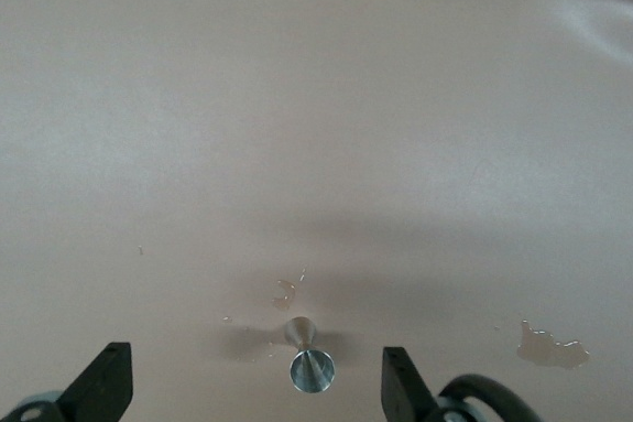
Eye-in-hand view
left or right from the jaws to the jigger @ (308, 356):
right
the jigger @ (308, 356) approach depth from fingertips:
0.29 metres
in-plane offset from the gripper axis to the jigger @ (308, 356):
right: 0.04 metres, down: 0.13 metres
